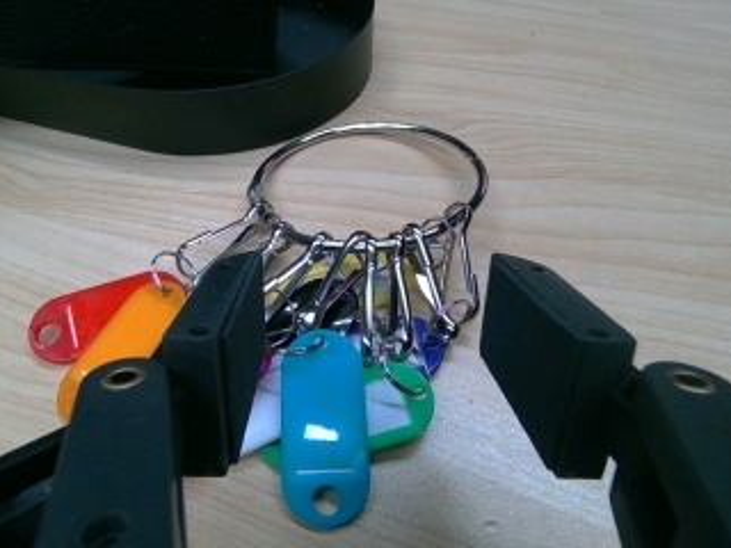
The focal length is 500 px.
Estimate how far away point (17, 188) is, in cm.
19.9
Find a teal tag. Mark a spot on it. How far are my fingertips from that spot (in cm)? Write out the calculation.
Where the fingertips would meet: at (374, 302), depth ~ 11.2 cm
Teal tag: at (323, 393), depth ~ 12.5 cm
Forward = object depth - fingertip depth = 12.5 - 11.2 = 1.3 cm
Right of the fingertips ~ -1.2 cm
Down from the fingertips ~ 2.4 cm
Straight-line distance = sqrt(forward**2 + right**2 + down**2) = sqrt(1.3**2 + (-1.2)**2 + 2.4**2) = 3.0 cm
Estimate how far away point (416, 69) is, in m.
0.249
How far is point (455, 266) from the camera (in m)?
0.165
